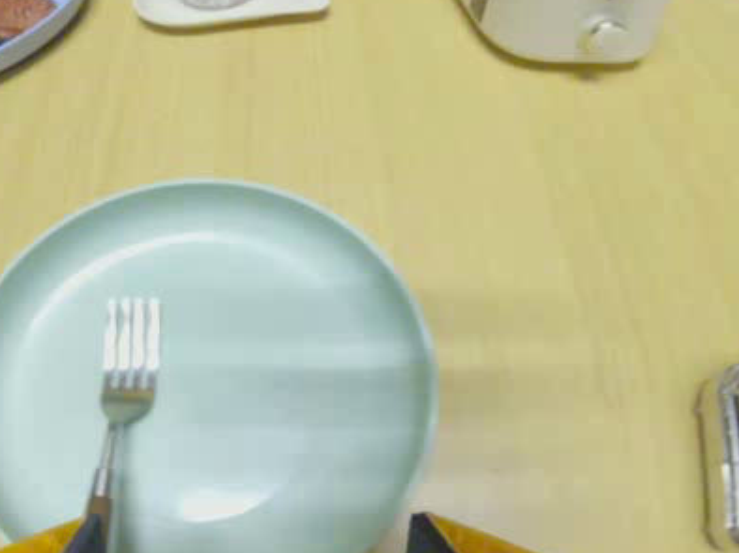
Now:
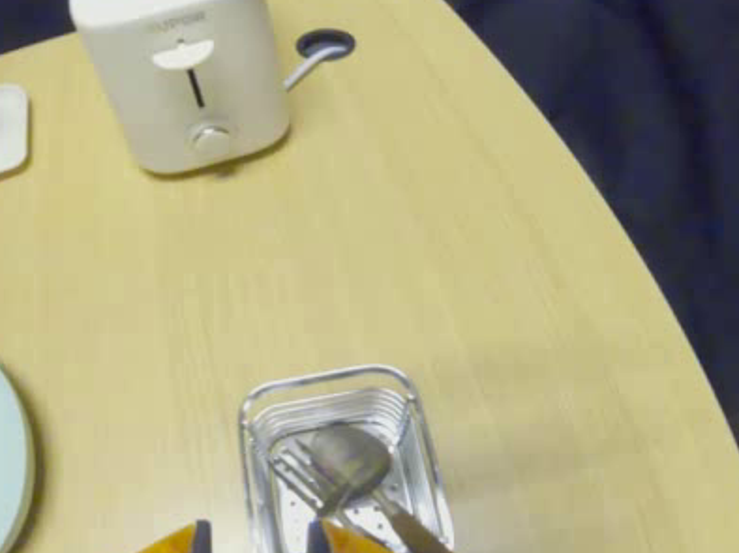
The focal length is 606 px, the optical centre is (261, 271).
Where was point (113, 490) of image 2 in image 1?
[504, 411]
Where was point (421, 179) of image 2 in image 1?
out of view
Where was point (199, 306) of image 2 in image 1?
[591, 210]
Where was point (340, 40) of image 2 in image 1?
out of view
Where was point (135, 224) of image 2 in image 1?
[494, 104]
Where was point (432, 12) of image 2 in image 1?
out of view
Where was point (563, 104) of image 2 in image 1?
out of view
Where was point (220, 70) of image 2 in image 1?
out of view
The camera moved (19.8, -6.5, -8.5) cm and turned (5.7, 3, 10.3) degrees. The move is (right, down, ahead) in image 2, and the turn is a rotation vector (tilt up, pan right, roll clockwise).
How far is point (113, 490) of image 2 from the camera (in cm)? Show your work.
In image 1: (504, 411)
Lens distortion: too large to triangulate
Depth ≈ 32.3 cm
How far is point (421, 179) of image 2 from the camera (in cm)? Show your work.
In image 1: out of view, so can't triangulate
Depth ≈ 42.8 cm
